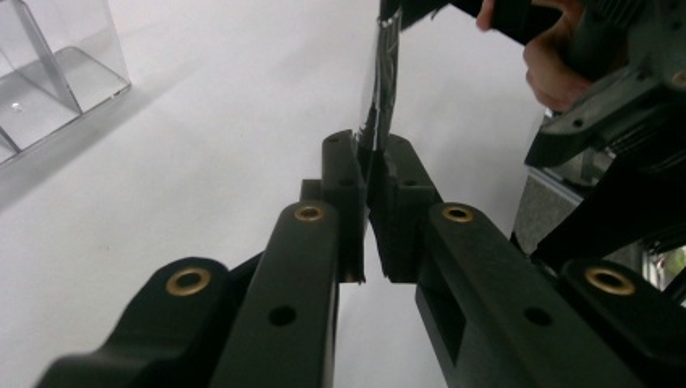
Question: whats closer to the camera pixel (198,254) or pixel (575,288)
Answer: Pixel (575,288)

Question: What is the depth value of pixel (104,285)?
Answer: 18.9 centimetres

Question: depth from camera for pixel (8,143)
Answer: 19.9 centimetres

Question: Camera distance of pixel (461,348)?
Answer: 6.4 centimetres

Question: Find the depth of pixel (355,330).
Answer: 21.2 centimetres

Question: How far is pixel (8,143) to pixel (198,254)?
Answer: 12.4 centimetres

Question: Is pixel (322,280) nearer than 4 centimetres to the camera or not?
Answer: No

